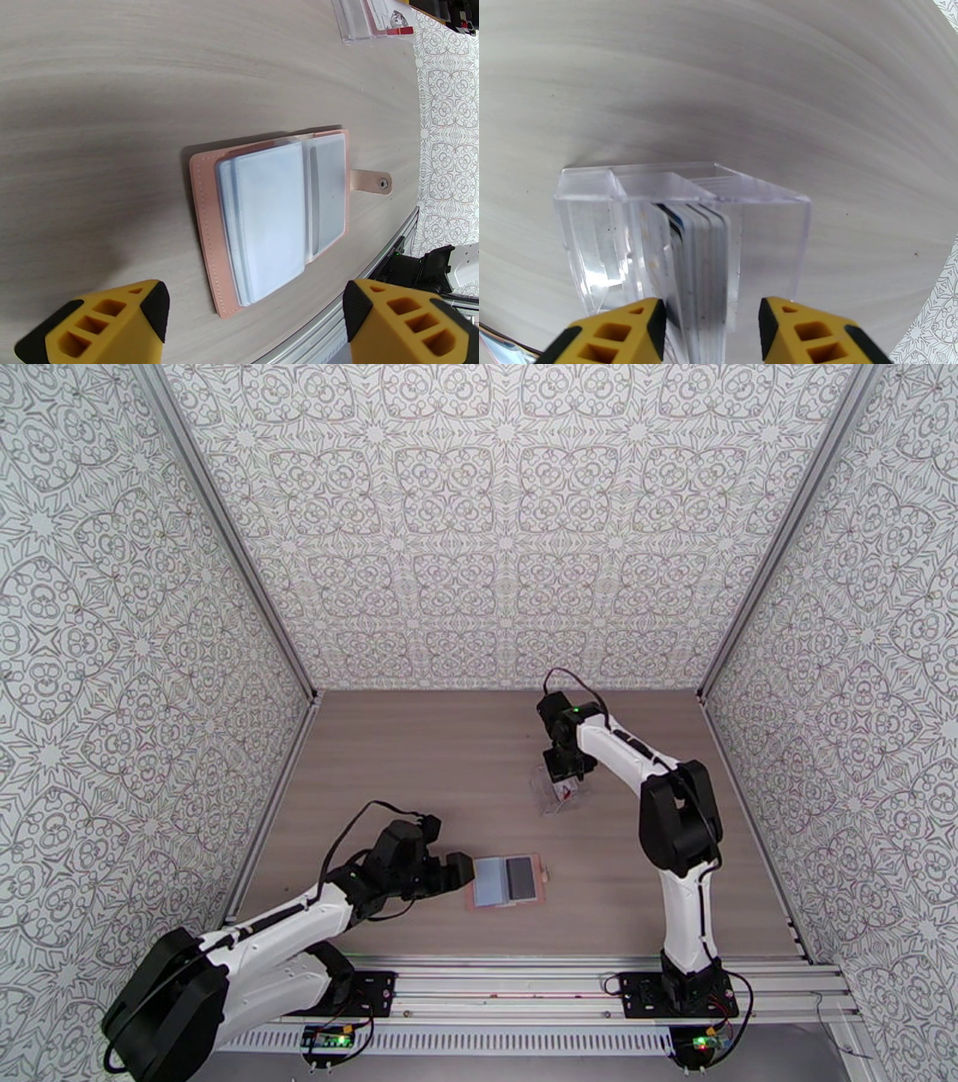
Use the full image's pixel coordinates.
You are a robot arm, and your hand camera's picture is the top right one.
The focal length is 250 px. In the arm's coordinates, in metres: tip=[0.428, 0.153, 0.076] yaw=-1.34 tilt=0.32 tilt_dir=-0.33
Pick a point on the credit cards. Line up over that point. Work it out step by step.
Credit cards: pixel (700, 257)
Going straight down, the gripper lands at: (722, 310)
Offset right in the image ≈ -0.009 m
Offset up in the image ≈ 0.032 m
Image right, in the arm's axes = (cos(yaw), sin(yaw)) = (cos(-1.34), sin(-1.34)) = (0.229, -0.973)
Image up, in the arm's axes = (-sin(yaw), cos(yaw)) = (0.973, 0.229)
Move = offset right × image right + offset up × image up = -0.009 × (0.229, -0.973) + 0.032 × (0.973, 0.229) = (0.029, 0.016) m
Goal = tip + move = (0.428, 0.153) + (0.029, 0.016) = (0.457, 0.169) m
Length of the move = √(0.029² + 0.016²) = 0.033 m
Lined up before the move (within 0.02 m)? 0.033 ≥ 0.02, so no
